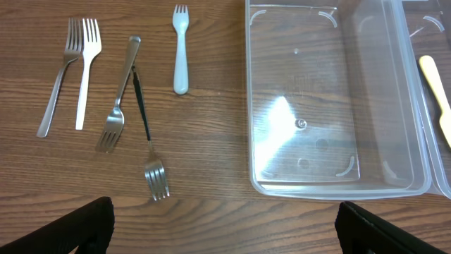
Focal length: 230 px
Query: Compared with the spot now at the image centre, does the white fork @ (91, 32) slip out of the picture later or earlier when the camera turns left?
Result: Later
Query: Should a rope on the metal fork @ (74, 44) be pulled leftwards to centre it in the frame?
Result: No
